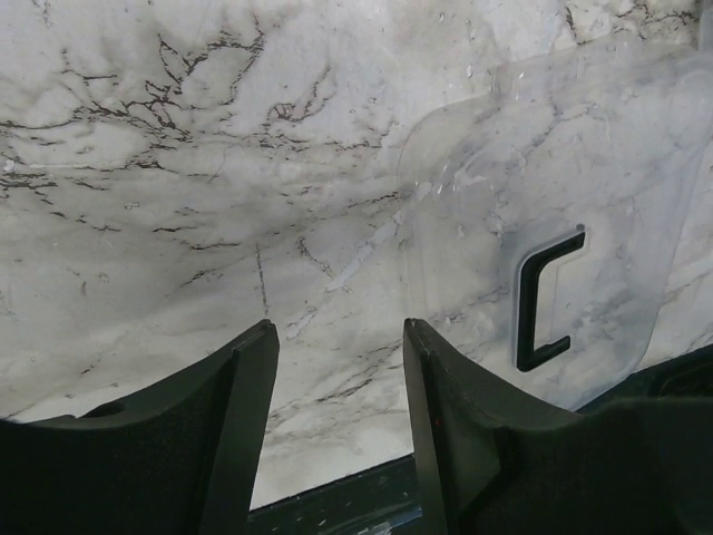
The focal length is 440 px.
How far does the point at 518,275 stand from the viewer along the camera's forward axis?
23.8 cm

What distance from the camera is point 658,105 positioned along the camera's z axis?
227mm

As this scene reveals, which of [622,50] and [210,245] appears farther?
[622,50]

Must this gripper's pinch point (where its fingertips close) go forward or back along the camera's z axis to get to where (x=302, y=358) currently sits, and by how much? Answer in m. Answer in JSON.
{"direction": "forward", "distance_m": 0.050}

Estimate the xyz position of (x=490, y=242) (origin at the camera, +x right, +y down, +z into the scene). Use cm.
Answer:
(6.5, -1.5, 21.8)

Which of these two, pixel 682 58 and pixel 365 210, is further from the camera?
pixel 682 58

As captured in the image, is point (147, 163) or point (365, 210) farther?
point (365, 210)

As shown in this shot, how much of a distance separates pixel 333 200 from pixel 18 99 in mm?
99

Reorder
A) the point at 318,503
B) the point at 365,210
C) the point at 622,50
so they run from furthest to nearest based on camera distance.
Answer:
the point at 318,503
the point at 622,50
the point at 365,210

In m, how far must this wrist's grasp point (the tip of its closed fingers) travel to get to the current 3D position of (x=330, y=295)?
0.042

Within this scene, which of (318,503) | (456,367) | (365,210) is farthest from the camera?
(318,503)

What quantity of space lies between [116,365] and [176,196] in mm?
69

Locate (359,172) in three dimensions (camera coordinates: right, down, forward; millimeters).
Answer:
(-1, -39, 169)

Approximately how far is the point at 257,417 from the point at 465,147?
13.6 centimetres

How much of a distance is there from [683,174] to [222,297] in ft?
0.917

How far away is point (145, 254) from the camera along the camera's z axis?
148mm

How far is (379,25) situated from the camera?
0.147m

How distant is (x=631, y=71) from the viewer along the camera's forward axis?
20.8 cm

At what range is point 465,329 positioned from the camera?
0.240 m

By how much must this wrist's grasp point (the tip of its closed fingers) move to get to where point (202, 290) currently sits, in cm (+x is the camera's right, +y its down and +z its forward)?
(-5.2, -1.2, 1.4)

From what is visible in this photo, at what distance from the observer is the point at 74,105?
121mm

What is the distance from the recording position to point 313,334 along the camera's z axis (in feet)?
0.642

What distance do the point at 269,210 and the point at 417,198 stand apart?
6.4cm

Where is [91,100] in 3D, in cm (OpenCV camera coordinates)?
(-7.6, -4.9, 12.2)

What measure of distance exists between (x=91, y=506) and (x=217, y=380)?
41 mm

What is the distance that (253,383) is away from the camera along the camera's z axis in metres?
0.111

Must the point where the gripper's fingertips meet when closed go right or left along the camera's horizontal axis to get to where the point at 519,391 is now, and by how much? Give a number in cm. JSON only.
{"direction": "right", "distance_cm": 3.8}
